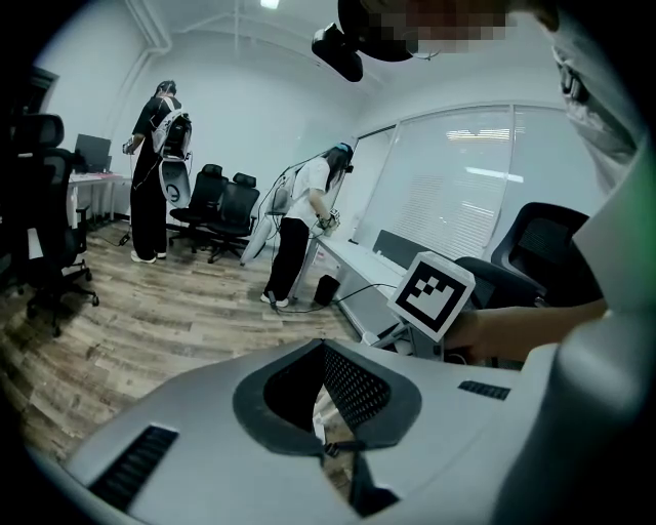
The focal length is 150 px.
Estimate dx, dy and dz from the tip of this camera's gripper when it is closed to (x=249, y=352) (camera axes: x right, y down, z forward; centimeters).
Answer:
(-51.8, 54.5, 78.5)

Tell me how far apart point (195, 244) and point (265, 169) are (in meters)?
1.504

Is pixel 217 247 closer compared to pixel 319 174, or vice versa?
pixel 319 174

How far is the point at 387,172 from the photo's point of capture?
153.1 cm

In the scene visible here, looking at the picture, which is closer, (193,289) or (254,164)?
(193,289)

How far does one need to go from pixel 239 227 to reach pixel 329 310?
5.268 feet

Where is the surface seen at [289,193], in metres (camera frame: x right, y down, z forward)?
(-0.282, -0.547, 1.130)

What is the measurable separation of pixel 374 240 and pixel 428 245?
1.947ft

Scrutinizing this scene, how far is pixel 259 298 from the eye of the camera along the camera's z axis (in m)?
1.446

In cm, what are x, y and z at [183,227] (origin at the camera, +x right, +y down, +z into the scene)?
(-225.6, -57.8, 192.2)

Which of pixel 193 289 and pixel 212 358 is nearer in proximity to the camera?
pixel 212 358

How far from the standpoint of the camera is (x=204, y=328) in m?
0.880

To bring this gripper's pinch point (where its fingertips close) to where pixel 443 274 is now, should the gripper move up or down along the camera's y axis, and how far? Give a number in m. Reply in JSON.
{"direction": "up", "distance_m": 0.043}

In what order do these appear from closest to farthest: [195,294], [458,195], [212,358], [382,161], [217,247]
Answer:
1. [212,358]
2. [458,195]
3. [195,294]
4. [382,161]
5. [217,247]

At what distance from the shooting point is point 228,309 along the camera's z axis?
45.17 inches

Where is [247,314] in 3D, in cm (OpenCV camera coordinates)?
(-66.2, 43.3, 119.7)

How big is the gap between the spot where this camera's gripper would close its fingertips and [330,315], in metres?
1.641

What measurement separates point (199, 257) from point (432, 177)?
2620 mm

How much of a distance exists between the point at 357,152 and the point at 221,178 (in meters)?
2.137

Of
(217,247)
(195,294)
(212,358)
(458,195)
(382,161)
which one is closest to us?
(212,358)

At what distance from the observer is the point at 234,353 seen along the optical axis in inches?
32.89

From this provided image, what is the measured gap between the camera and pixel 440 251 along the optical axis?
0.977 metres

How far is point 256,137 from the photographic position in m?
1.833

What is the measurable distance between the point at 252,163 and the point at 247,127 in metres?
0.574

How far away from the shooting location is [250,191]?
2.041 metres

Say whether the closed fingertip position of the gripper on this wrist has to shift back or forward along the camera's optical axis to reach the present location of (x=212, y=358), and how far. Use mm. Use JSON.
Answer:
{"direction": "forward", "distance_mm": 621}

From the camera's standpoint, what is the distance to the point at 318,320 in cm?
150.2
